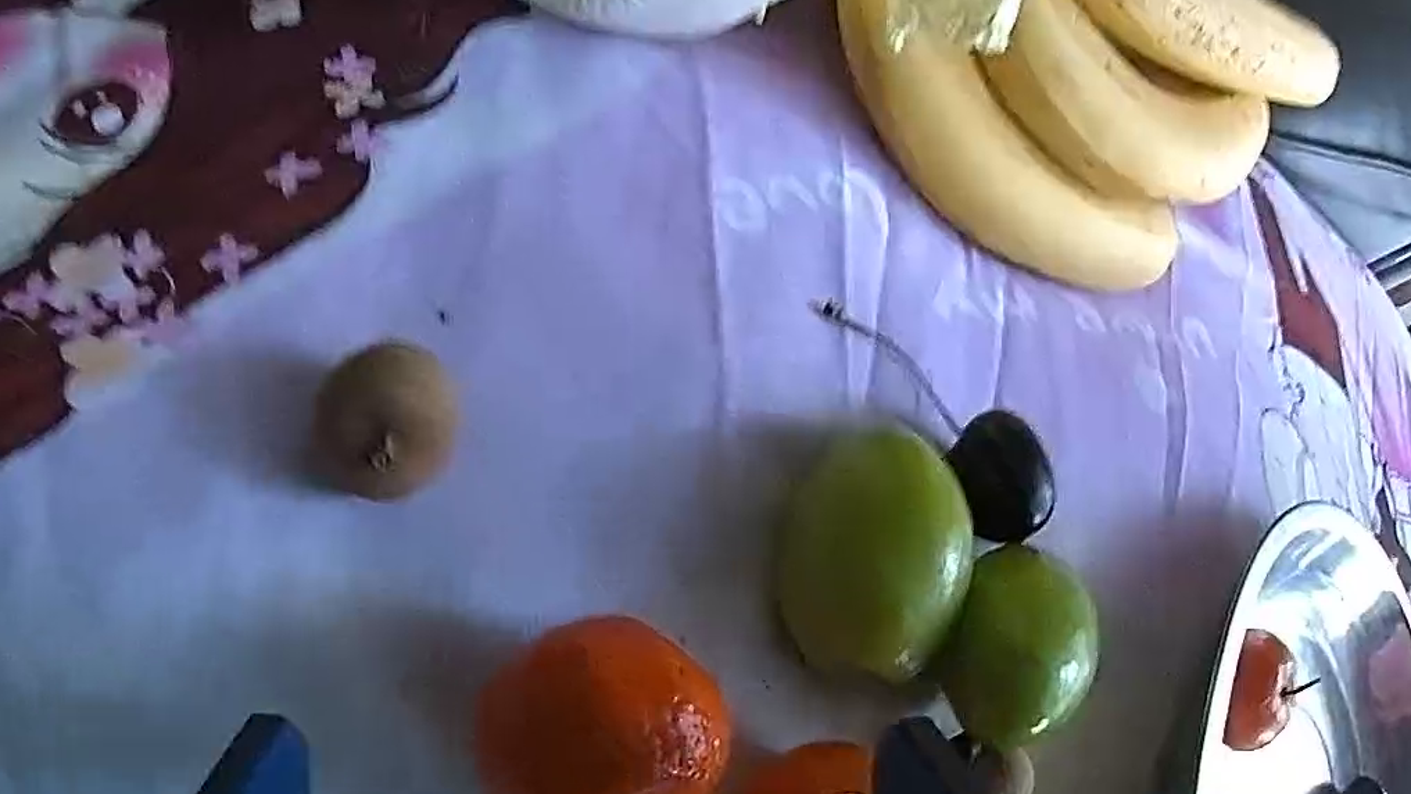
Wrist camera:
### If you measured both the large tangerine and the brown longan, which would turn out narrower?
brown longan

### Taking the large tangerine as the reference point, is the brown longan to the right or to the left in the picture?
left

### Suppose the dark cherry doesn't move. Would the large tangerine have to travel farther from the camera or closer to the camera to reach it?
farther

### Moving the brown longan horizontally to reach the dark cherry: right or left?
right

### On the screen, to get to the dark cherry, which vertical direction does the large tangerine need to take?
up

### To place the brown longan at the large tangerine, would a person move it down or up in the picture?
down

